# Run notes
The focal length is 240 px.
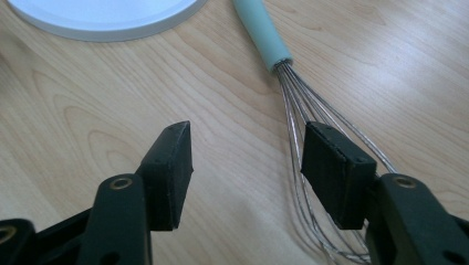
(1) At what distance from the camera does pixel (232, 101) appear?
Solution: 0.198 m.
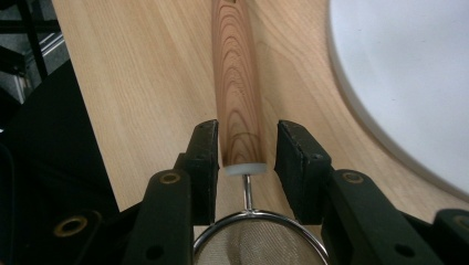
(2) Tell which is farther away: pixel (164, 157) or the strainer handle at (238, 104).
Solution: Pixel (164, 157).
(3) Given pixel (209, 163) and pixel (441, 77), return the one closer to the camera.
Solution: Pixel (209, 163).
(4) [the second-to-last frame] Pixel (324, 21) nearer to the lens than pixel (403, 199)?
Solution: No.
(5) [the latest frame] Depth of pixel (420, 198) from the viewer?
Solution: 0.109 m.
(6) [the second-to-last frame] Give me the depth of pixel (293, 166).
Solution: 0.180 m.
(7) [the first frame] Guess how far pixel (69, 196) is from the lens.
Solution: 0.156 m.
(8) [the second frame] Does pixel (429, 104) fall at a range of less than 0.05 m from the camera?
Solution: No.
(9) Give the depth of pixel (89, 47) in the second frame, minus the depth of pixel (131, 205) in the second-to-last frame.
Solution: 0.119 m.
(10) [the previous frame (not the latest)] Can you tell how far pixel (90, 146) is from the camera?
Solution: 0.171 m.
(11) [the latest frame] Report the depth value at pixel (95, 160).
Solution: 0.262 m.
